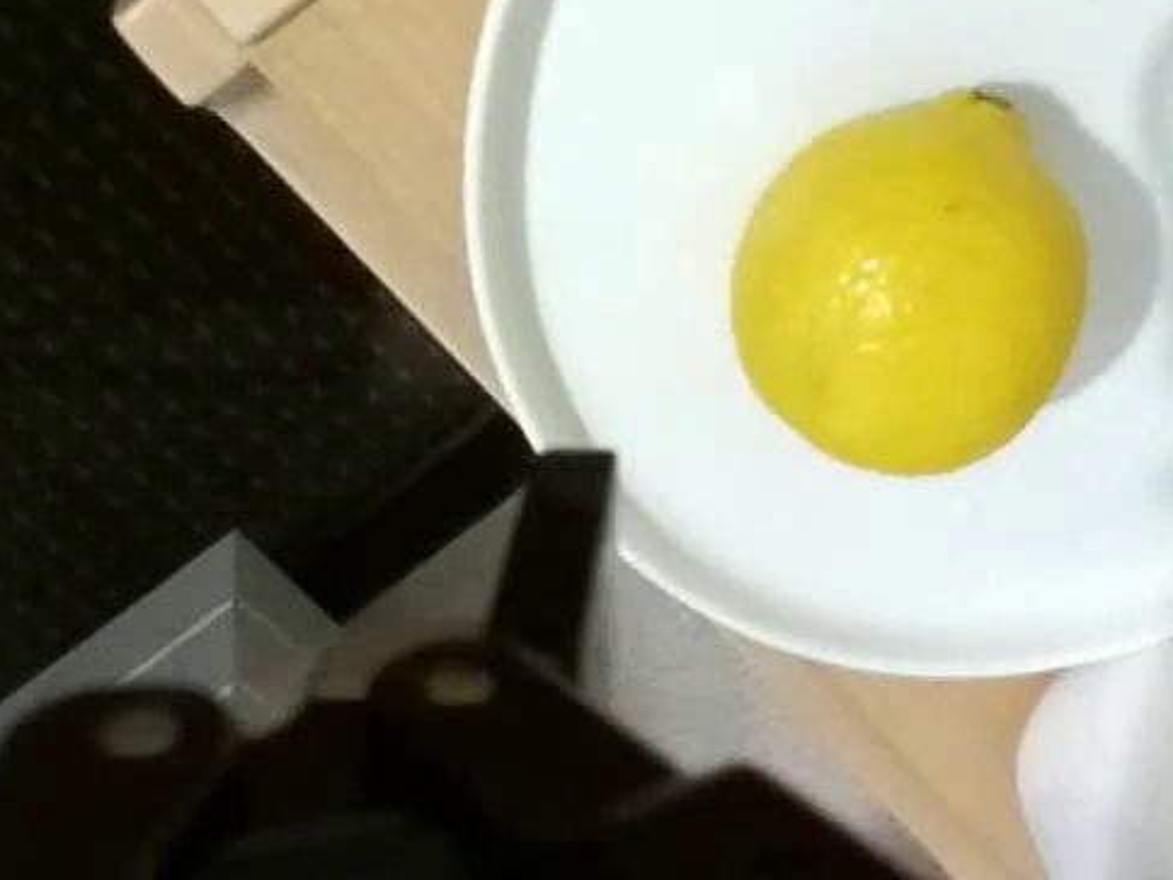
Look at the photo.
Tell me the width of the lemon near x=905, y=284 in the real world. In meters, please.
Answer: 0.07m.
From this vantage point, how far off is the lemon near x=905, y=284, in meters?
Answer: 0.32m.
